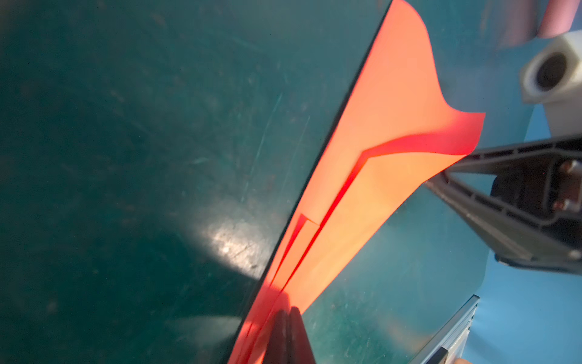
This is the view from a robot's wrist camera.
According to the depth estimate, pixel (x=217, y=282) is 7cm from the camera.
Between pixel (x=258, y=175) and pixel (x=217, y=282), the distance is 4cm.
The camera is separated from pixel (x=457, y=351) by 42cm.
